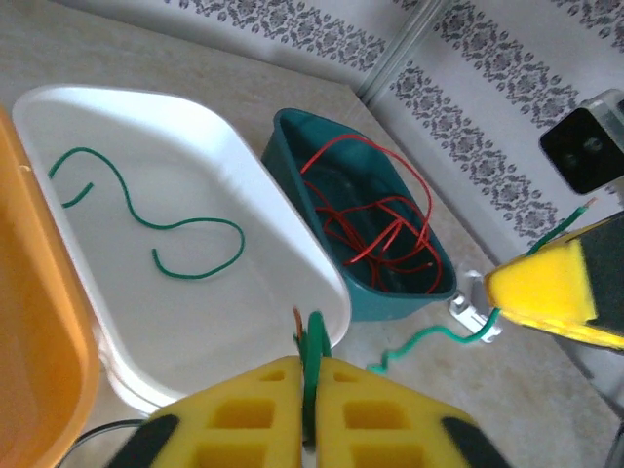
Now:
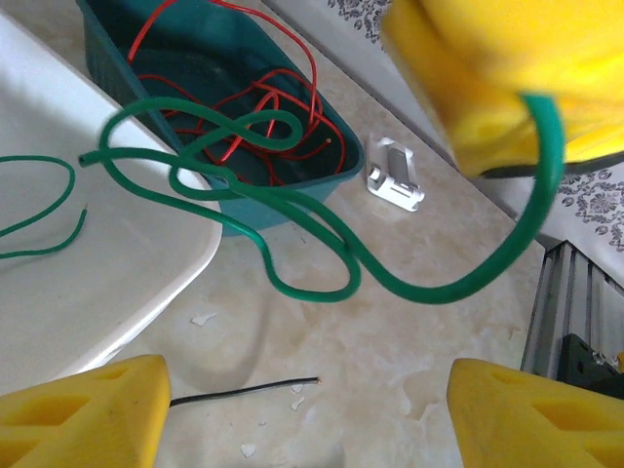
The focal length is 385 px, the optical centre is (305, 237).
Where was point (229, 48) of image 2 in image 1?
[361, 170]
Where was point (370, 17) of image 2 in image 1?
[477, 164]
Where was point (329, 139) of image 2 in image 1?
[430, 263]
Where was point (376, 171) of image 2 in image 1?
[461, 297]
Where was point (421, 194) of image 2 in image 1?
[498, 329]
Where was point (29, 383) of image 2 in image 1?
[187, 386]
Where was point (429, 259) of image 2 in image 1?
[496, 392]
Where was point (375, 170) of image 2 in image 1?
[460, 296]
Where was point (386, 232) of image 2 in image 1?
[460, 355]
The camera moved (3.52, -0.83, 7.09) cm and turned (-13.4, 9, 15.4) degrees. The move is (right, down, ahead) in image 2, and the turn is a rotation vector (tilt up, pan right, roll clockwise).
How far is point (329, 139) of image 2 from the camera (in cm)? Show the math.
Same point in image 1: (430, 263)
Lens distortion: small
Without the rotation = (430, 263) rotated by (13.4, -9, -15.4) degrees = (359, 148)
Parallax in x = 359 − 329 = 30 px
Pixels from centre = 359 − 305 = 54 px
Depth = (focal length × move right − pixels from centre × move ahead) / parallax = (385 × 3.52 − 54 × 7.09) / 30 = (1355.2 − 382.86) / 30 = 972.34 / 30 = 32.4 cm
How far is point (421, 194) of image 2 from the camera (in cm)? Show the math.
Same point in image 1: (498, 329)
Lens distortion: small
Without the rotation = (498, 329) rotated by (13.4, -9, -15.4) degrees = (430, 193)
Parallax in x = 430 − 421 = 9 px, too small to triangulate
Depth ≈ 40.8 cm
